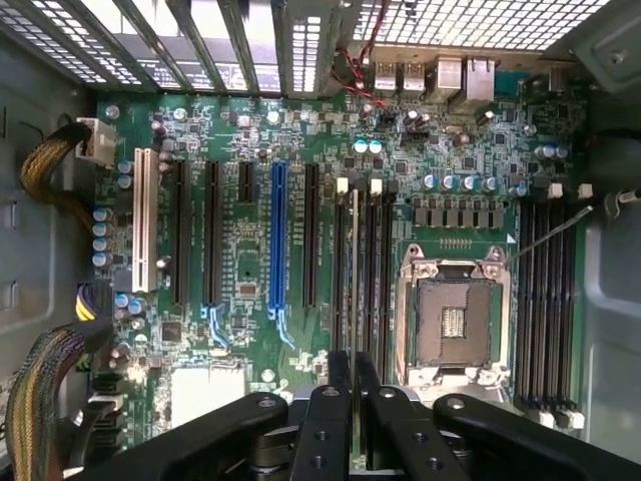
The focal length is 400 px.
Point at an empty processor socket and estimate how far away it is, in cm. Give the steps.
Pixel: (453, 316)
Opposite edges: (394, 313), (507, 316)
Size in the image = sqrt((507 - 394)^2 + (316 - 313)^2) = 113 px
True size: about 7.7 cm
Distance = focal length * true size / size in the image = 400 * 7.7 / 113 = 27.3 cm
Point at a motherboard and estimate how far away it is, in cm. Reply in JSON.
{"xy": [250, 251], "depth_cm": 25.2}
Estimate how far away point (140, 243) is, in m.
0.233
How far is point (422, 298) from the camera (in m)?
0.257
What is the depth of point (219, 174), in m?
0.242
